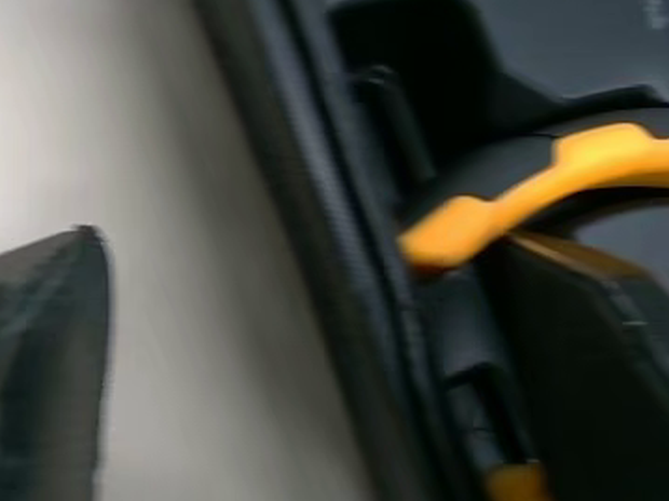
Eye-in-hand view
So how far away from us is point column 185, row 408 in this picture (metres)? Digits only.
0.099
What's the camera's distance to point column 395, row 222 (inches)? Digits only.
3.7
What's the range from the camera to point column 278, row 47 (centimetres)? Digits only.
8.9
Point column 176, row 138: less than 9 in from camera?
Yes.
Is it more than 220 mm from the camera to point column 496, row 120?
No.
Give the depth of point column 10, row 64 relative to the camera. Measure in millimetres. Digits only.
104
